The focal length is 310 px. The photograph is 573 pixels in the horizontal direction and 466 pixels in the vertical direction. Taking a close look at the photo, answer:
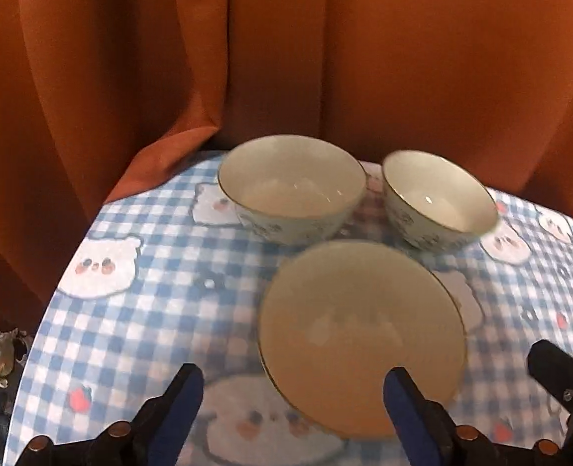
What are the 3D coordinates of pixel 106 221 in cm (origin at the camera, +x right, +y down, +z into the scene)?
(-20.4, -2.1, 30.7)

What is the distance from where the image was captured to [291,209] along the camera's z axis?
0.938ft

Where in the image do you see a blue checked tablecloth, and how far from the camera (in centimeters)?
[130, 339], 21.6 centimeters

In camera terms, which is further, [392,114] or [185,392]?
[392,114]

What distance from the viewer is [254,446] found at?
168 millimetres

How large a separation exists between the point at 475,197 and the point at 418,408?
282 mm

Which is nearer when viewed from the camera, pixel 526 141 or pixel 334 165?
pixel 334 165

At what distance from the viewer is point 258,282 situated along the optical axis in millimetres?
261

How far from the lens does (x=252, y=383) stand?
200 mm

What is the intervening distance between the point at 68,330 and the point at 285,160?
260 millimetres

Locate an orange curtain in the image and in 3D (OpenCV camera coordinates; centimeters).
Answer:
[289,40], at (0.3, -20.3, 27.4)

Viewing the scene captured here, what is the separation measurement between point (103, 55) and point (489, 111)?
0.497 metres

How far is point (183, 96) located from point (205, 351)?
343 millimetres

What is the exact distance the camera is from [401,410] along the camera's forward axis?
0.080 metres

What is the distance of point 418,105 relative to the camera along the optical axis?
1.092 feet

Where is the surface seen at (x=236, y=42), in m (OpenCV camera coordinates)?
(-0.051, -0.200, 0.271)

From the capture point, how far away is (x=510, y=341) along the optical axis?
0.230 m

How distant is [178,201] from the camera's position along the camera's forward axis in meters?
0.331

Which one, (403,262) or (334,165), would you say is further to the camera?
(334,165)
